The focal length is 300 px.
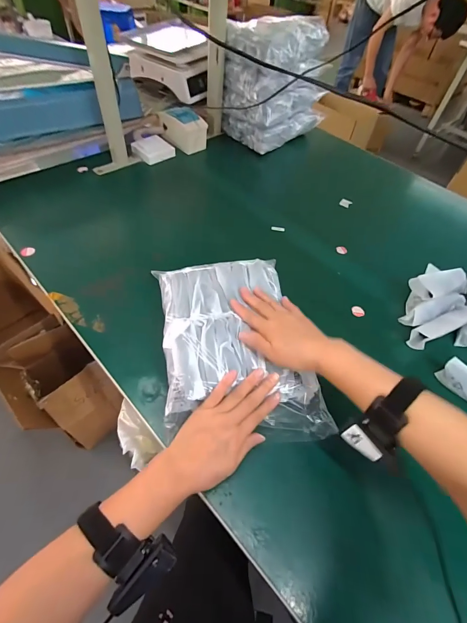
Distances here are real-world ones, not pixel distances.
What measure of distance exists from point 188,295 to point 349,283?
1.147ft

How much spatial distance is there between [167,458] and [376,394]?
0.779 ft

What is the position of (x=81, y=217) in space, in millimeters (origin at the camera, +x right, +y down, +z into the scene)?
(-381, -236, 760)

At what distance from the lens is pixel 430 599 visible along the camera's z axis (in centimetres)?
33.4

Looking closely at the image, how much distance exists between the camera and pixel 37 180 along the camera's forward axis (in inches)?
27.09

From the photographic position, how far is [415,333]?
52.7 centimetres

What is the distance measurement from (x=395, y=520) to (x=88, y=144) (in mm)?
1010

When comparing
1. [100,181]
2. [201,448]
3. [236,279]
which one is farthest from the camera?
[100,181]

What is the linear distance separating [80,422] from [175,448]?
723 mm

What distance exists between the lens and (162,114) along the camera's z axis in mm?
849

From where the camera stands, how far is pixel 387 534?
390 millimetres

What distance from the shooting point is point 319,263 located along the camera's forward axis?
26.25 inches

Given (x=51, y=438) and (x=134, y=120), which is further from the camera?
(x=51, y=438)

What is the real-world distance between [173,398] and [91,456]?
4.618 feet

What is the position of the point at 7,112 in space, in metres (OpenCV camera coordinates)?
(-0.506, -0.445, 0.680)

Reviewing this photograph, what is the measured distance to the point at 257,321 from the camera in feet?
1.429

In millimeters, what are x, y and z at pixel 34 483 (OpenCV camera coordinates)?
(-915, 791, 1397)

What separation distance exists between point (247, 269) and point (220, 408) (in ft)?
0.806

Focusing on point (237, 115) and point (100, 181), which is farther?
point (237, 115)

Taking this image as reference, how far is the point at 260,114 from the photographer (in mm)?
815

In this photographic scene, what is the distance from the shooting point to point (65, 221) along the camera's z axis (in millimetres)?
742

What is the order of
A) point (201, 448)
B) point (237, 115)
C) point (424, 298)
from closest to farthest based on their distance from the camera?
1. point (201, 448)
2. point (424, 298)
3. point (237, 115)

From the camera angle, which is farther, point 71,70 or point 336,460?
point 71,70
